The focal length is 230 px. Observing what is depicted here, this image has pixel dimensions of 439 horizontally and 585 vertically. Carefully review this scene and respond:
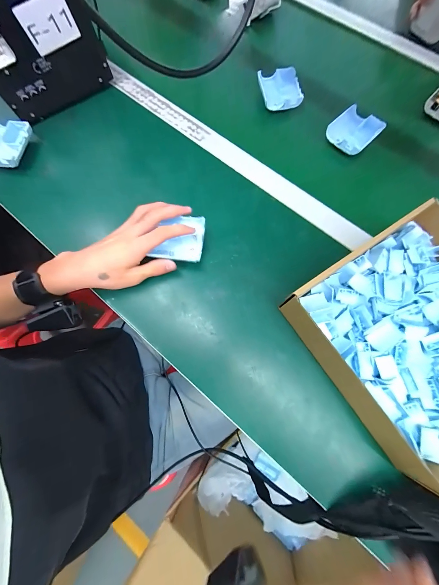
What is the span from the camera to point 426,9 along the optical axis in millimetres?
442

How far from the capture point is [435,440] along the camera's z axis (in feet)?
0.816

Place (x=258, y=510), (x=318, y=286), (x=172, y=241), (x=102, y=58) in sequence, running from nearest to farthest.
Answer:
(x=318, y=286) → (x=172, y=241) → (x=102, y=58) → (x=258, y=510)

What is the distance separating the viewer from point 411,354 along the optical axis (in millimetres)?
280

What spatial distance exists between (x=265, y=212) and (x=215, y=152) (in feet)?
0.488

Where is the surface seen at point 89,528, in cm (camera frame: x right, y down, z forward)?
(-18.1, 32.8, 32.1)

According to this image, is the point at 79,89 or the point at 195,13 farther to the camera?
the point at 195,13

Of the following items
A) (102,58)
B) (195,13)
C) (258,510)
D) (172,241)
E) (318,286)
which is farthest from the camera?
(258,510)

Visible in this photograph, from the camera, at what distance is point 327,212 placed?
14.53 inches

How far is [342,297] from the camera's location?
0.960ft

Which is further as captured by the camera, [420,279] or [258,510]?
[258,510]

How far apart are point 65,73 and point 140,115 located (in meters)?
0.122

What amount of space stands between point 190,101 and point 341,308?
712 mm

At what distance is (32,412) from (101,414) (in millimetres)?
124

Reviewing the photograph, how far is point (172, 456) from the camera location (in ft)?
1.433

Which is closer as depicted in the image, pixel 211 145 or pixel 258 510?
pixel 211 145

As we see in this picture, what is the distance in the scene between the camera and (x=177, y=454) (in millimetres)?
442

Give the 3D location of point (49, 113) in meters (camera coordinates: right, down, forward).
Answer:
(-0.305, -0.321, 0.414)

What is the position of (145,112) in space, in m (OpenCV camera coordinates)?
(-0.136, -0.332, 0.426)

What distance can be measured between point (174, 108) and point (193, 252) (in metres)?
0.296

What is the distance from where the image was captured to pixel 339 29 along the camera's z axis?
0.475 meters

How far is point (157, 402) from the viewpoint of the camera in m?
0.458

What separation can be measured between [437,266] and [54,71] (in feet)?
2.095
